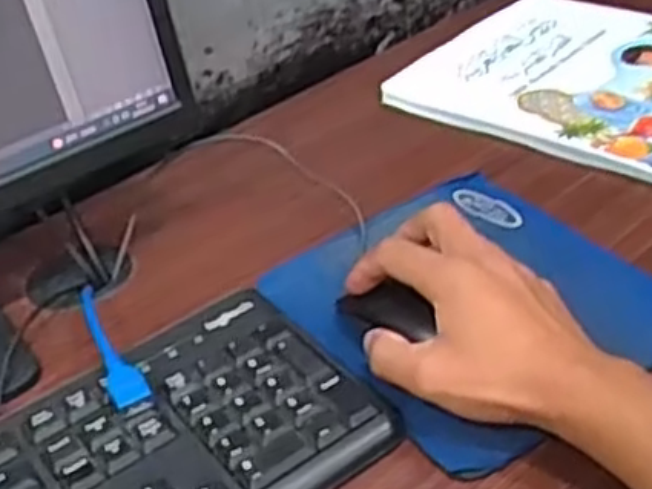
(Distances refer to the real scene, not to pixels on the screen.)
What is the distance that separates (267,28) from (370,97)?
3.99 inches

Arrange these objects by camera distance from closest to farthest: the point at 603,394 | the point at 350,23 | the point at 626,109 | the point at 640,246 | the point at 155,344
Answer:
the point at 603,394
the point at 155,344
the point at 640,246
the point at 626,109
the point at 350,23

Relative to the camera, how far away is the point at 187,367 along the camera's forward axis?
51.0 cm

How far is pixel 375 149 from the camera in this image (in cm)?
73.4

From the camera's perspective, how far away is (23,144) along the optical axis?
562mm

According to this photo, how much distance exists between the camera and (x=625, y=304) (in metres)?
0.531

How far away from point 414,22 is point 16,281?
445mm

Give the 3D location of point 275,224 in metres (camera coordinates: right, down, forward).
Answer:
(-0.032, -0.013, 0.629)

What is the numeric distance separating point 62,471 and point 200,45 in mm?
400

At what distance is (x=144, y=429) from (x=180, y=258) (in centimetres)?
17.2

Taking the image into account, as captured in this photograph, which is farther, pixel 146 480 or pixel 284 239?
pixel 284 239

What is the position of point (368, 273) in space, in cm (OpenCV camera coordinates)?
(2.3, 1.5, 50.1)

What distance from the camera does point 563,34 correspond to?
0.796 metres

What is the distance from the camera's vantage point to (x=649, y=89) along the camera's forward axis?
2.295 feet

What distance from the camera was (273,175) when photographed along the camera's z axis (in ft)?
2.158

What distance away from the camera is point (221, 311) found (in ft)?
1.809

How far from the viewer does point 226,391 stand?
491mm

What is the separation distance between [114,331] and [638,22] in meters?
0.504

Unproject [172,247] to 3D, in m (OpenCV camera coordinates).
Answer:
(-0.099, 0.002, 0.639)

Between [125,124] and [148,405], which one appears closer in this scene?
[148,405]

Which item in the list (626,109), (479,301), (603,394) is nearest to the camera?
(603,394)

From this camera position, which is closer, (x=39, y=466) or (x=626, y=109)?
(x=39, y=466)

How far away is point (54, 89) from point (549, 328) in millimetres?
309
